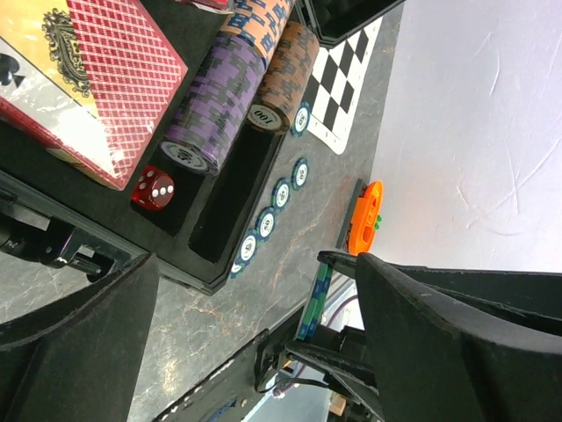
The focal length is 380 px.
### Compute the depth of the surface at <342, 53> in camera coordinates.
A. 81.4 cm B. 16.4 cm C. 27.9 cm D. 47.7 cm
D.

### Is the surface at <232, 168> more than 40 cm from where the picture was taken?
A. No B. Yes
A.

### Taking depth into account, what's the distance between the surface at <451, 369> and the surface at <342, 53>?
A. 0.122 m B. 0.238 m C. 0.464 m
C.

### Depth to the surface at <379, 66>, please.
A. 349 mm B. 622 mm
B.

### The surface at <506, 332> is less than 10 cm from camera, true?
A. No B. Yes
B.

